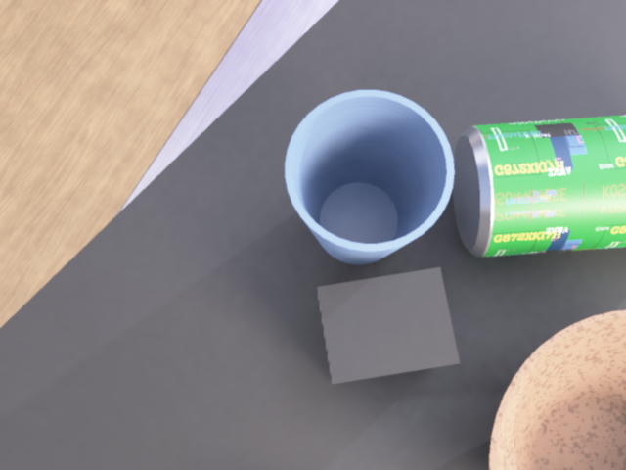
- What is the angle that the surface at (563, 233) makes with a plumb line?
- 32°
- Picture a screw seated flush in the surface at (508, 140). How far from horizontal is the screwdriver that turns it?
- 61°
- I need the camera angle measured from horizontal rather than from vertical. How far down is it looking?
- 77°
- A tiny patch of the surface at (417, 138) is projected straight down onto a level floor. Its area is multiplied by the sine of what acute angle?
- 7°
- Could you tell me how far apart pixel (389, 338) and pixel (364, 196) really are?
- 10.3 centimetres
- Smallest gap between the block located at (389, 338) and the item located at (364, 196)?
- 1.0 centimetres
